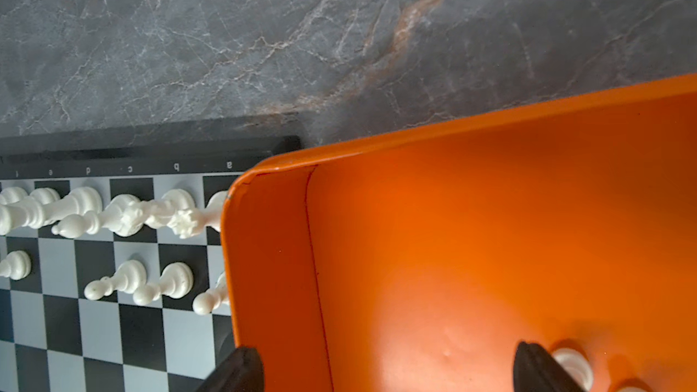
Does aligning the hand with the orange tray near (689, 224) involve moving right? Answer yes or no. yes
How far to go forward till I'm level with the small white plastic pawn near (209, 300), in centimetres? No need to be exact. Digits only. 5
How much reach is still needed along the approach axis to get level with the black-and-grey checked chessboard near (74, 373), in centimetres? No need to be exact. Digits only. 8
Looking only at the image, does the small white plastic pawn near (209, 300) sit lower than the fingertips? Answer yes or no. no
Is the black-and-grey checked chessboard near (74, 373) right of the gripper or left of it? left
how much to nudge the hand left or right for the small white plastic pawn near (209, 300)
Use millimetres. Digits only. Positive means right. -72
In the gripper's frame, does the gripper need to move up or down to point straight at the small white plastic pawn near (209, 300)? down
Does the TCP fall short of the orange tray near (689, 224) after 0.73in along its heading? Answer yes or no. yes
